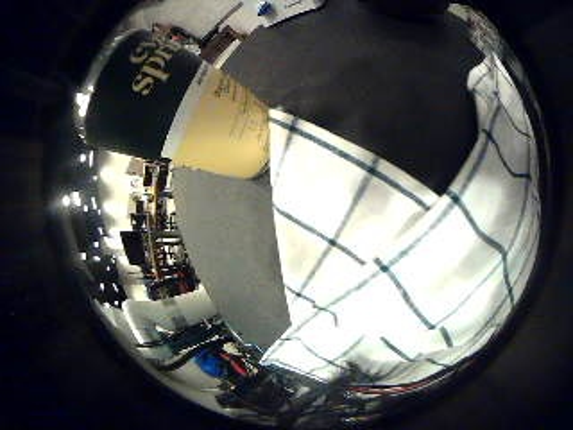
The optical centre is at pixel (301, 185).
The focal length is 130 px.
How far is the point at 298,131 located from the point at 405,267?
11.1 cm

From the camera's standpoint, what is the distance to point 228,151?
0.087 m

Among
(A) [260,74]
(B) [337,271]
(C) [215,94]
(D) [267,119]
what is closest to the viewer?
(C) [215,94]

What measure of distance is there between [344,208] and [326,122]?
0.255 ft

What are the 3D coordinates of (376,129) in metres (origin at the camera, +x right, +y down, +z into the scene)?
(0.057, -0.042, 0.096)

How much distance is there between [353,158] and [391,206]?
0.128 ft

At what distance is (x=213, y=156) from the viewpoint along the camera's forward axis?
8.1 cm

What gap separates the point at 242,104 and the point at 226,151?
0.119ft

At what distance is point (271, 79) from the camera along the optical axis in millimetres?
164

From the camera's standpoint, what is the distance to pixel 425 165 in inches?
3.02

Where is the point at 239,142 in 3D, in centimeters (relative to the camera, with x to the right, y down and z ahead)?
(-4.9, -3.0, 9.0)

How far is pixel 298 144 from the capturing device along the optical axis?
0.292 feet

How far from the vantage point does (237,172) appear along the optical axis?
0.374ft

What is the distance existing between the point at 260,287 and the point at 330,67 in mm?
266

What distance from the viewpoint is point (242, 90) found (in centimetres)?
8.5

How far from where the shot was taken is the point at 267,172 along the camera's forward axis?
136mm

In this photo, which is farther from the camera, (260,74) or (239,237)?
(260,74)

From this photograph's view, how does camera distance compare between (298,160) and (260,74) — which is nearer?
(298,160)

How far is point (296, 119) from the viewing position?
0.085 metres

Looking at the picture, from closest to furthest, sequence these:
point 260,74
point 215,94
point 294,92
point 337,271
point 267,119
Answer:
point 215,94, point 337,271, point 267,119, point 294,92, point 260,74

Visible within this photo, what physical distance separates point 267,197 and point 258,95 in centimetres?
15.0

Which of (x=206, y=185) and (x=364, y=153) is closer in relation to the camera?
(x=364, y=153)

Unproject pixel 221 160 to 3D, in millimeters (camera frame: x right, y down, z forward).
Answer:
(-63, -17, 88)
